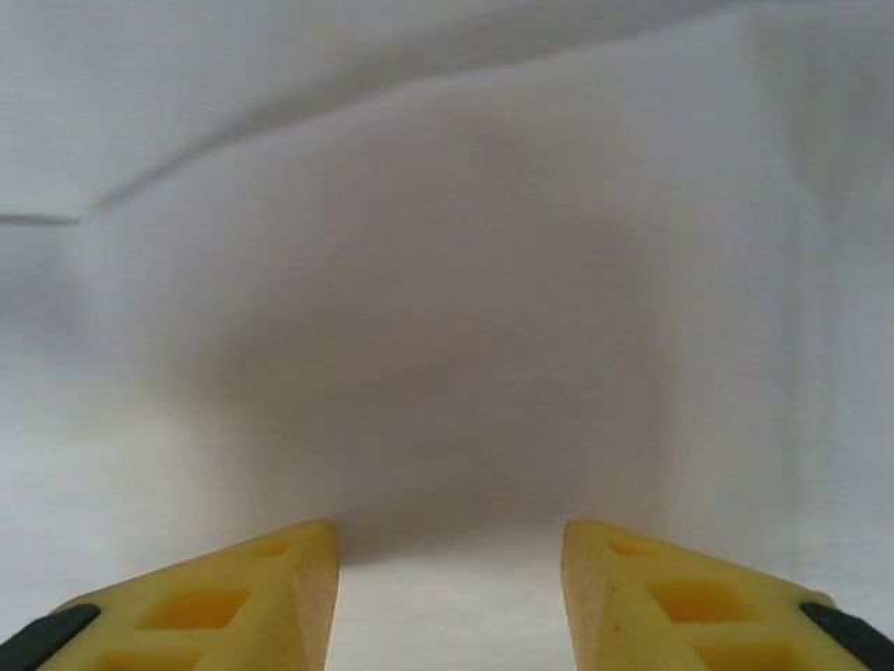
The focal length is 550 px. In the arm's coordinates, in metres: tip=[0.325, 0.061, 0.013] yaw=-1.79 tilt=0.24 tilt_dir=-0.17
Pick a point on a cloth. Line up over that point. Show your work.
Cloth: pixel (451, 315)
Going straight down, the gripper lands at: (451, 528)
Gap right in the image ~ 0.001 m
Gap up in the image ~ 0.039 m
Image right, in the arm's axes = (cos(yaw), sin(yaw)) = (cos(-1.79), sin(-1.79)) = (-0.217, -0.976)
Image up, in the arm's axes = (-sin(yaw), cos(yaw)) = (0.976, -0.217)
Move = gap right * image right + gap up * image up = 0.001 * (-0.217, -0.976) + 0.039 * (0.976, -0.217) = (0.038, -0.009) m
Goal = tip + move = (0.325, 0.061) + (0.038, -0.009) = (0.363, 0.052) m
Distance to move = sqrt(0.038**2 + (-0.009)**2) = 0.039 m
Lined up already (within 0.02 m)? 0.039 >= 0.02, so no
